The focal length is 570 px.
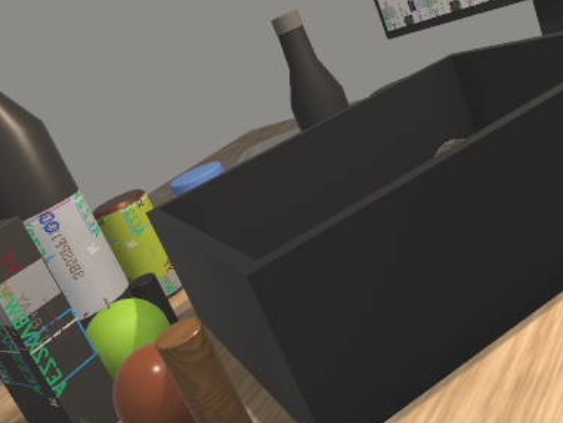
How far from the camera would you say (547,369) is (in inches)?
12.56

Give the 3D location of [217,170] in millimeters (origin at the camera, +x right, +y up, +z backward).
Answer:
(-82, 52, -717)

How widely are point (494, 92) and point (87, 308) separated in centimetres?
47.2

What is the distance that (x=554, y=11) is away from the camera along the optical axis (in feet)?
2.100

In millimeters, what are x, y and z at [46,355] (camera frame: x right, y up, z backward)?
(-169, -104, -400)

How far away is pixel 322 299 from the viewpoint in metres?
0.302

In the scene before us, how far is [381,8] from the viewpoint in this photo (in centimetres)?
84.9

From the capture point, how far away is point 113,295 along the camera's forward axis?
0.579 meters

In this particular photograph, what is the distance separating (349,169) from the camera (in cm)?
58.9

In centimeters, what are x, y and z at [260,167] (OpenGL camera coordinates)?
(-2.1, 4.2, -54.7)

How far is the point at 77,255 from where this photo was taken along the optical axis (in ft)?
1.822

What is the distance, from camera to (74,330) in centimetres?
41.9

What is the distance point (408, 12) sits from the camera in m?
0.809
